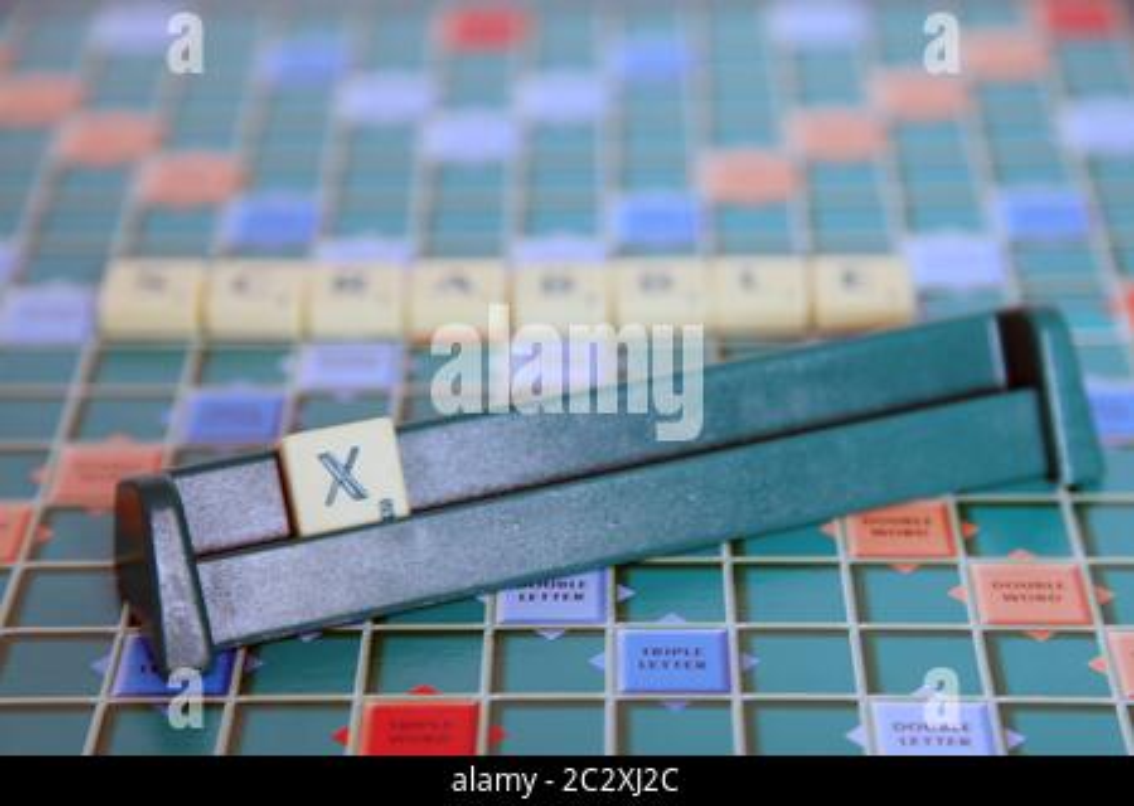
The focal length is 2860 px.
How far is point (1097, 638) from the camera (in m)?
0.479
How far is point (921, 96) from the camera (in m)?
0.618
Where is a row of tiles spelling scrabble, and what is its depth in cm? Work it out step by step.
Position in the image: (492, 280)
Edges: (99, 303), (908, 288)
Size in pixels = sqrt((908 - 99)^2 + (303 - 288)^2) = 809 px
True size ≈ 15.6 cm
Depth = focal length * true size / size in pixels = 2860 * 15.6 / 809 = 55.1 cm
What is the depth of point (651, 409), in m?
0.492
